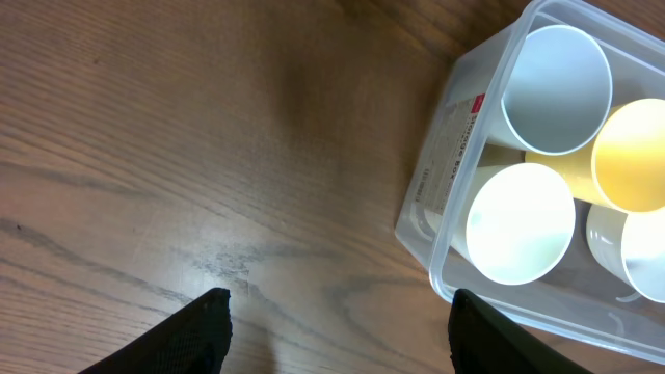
- Depth estimate for the point at (230, 98), please.
- 25.3 cm
- Depth estimate for the point at (68, 258), please.
- 24.5 cm
- Depth estimate for the point at (182, 346), please.
- 6.9 cm
- Depth estimate for the point at (216, 328), please.
- 8.7 cm
- Depth estimate for the point at (435, 51), please.
- 27.7 cm
- Depth estimate for the point at (408, 232), please.
- 27.5 cm
- Guess how far the point at (437, 261) is from the lens.
- 19.2 cm
